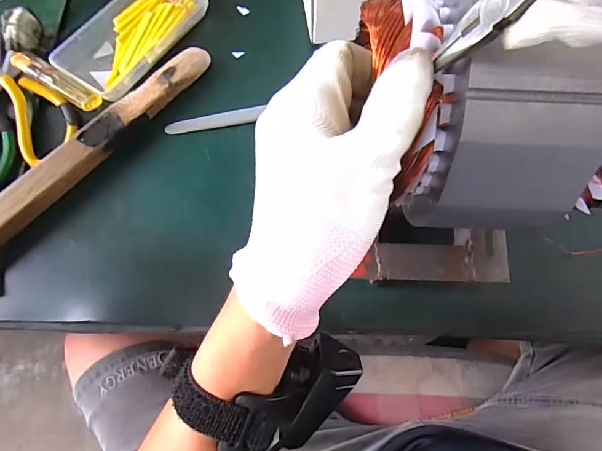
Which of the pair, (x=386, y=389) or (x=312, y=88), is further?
(x=386, y=389)

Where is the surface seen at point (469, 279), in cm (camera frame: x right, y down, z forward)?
(13.3, 4.2, 30.1)

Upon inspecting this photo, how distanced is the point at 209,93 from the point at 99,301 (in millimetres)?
226

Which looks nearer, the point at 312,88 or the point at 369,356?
the point at 312,88

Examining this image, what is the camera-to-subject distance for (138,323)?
13.23 inches

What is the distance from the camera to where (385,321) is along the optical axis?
12.90 inches

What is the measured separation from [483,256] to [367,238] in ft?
0.578

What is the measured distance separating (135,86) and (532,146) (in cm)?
35.1

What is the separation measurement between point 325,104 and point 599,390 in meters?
0.501

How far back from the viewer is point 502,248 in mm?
308

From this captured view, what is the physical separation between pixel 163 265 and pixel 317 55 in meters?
0.249

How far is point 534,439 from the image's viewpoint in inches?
16.46

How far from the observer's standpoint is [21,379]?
1022mm

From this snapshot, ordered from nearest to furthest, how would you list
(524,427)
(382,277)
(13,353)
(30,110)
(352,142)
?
(352,142) < (382,277) < (30,110) < (524,427) < (13,353)

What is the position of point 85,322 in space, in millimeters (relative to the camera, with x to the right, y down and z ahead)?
(-178, 81, 328)

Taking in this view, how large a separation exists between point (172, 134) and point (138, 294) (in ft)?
0.512

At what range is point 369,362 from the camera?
1.639ft

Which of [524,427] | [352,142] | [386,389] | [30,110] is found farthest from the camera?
[386,389]

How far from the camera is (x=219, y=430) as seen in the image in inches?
7.56

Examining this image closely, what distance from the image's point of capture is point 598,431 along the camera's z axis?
0.410 m

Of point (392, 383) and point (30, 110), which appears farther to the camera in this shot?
point (392, 383)

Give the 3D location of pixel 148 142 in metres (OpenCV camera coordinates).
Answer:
(-0.145, -0.080, 0.377)

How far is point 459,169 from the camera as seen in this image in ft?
0.611
